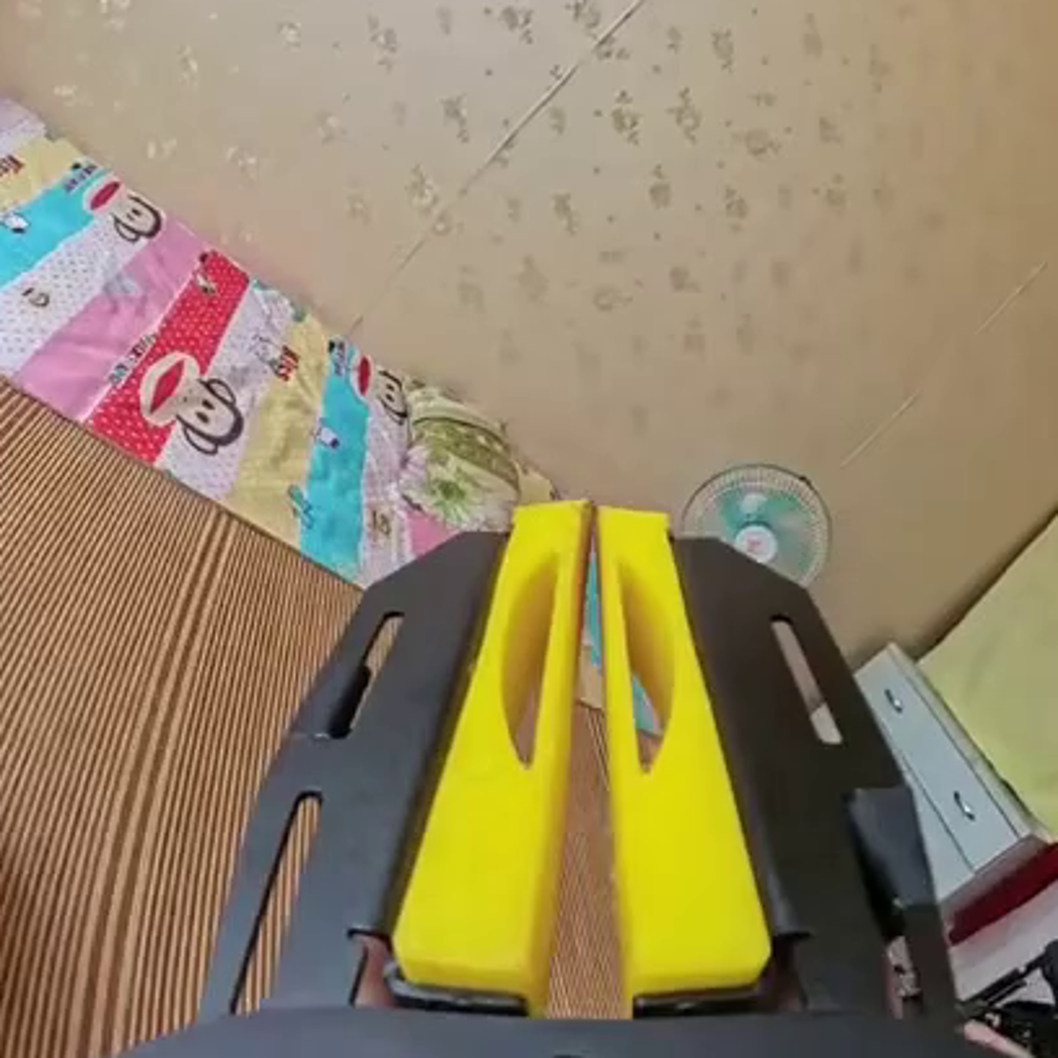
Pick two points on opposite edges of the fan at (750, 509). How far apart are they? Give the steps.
Actual span ≈ 39.1 cm
Opposite edges: (701, 489), (828, 541)
Apparent span = √((828 − 701)² + (541 − 489)²) = 137 px
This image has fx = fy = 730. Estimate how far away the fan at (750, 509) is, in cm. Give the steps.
Depth = focal length × actual span ÷ apparent span = 730 × 39.1 ÷ 137 = 208.3 cm
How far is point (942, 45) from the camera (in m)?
1.680
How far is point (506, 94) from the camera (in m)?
1.577
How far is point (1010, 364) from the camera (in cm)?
232.5
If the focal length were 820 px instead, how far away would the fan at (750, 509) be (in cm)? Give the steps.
Depth = focal length × actual span ÷ apparent span = 820 × 39.1 ÷ 137 = 234.0 cm
